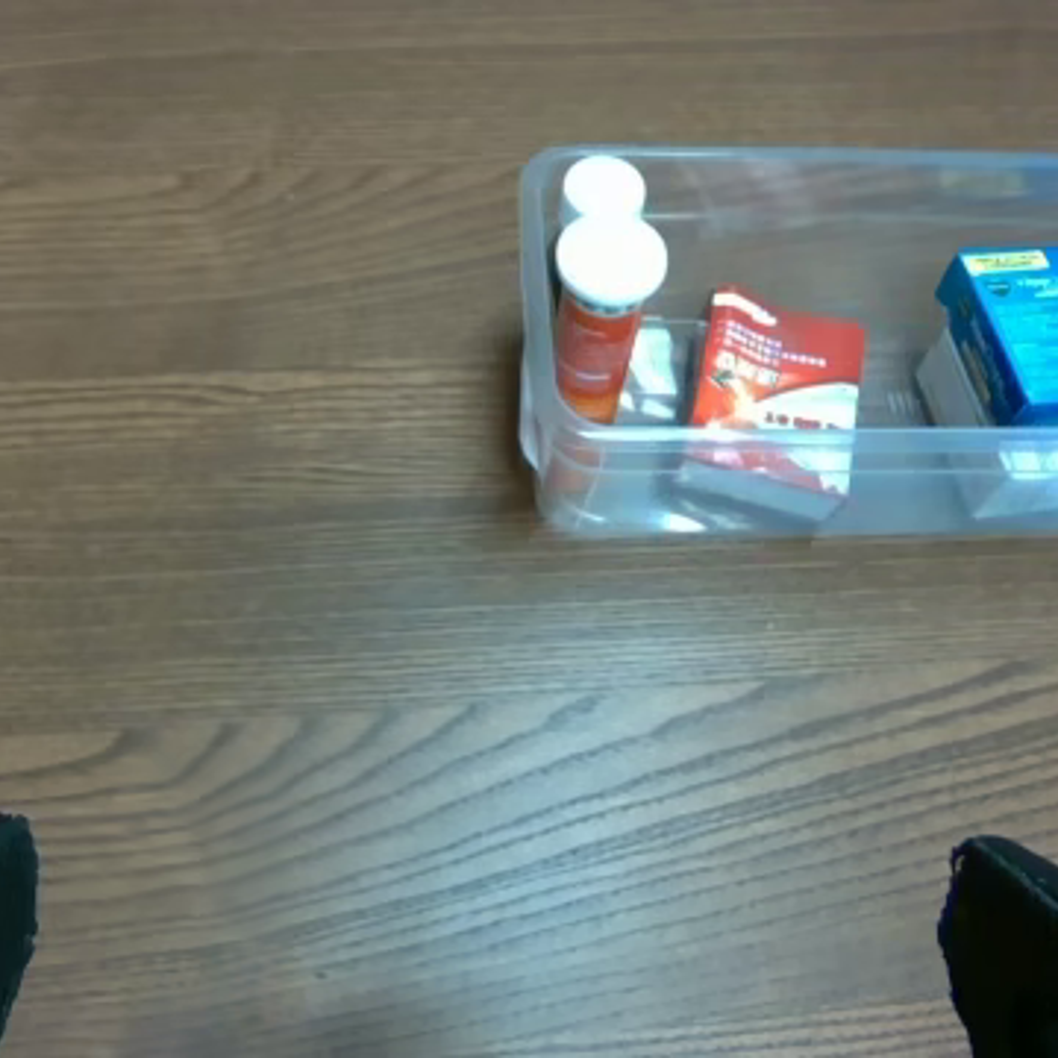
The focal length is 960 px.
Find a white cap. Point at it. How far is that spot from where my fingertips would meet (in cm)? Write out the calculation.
Where the fingertips would meet: pixel (476, 869), depth ≈ 9.5 cm
White cap: pixel (609, 254), depth ≈ 29.6 cm
Ahead = object depth − fingertip depth = 29.6 − 9.5 = 20.1 cm
Right of the fingertips ≈ 3.9 cm
Down from the fingertips ≈ -12.0 cm
Straight-line distance = √(ahead² + right² + down²) = √(20.1² + 3.9² + (-12.0)²) = 23.7 cm
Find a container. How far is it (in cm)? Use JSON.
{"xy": [818, 224], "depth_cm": 40.5}
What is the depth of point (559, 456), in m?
0.338
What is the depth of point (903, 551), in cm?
41.4
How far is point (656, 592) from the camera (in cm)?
39.9
